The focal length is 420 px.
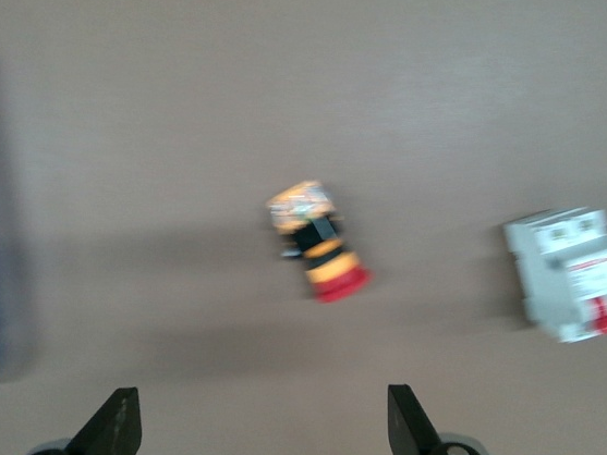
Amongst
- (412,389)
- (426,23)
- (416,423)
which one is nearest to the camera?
(416,423)

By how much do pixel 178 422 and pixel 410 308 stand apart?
19.6 centimetres

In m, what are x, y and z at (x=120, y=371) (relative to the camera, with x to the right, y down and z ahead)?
(-0.139, 0.109, 0.310)

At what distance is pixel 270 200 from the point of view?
0.963ft

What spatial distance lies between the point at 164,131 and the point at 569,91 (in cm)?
27.2

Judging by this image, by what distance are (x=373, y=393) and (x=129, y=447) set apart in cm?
21.5

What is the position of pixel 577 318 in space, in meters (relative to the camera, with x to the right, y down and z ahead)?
(0.156, 0.052, 0.241)

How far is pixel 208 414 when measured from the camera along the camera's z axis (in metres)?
0.314

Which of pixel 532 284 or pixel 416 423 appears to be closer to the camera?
pixel 416 423

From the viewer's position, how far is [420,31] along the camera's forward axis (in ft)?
0.917

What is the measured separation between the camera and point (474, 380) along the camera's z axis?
0.310 meters

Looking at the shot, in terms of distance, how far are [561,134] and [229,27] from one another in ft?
0.764

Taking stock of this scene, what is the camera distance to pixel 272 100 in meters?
0.285

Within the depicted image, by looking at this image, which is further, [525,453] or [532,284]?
[525,453]

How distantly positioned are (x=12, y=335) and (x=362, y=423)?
0.896ft

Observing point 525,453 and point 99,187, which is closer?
point 99,187

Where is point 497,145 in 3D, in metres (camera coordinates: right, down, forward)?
(0.131, -0.055, 0.289)

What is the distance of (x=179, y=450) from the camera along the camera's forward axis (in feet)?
1.045

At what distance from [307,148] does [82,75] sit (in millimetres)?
161

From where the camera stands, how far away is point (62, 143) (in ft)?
0.948

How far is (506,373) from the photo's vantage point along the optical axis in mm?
309

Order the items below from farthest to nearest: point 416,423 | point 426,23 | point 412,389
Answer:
point 412,389 > point 426,23 > point 416,423

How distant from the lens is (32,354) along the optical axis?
309mm
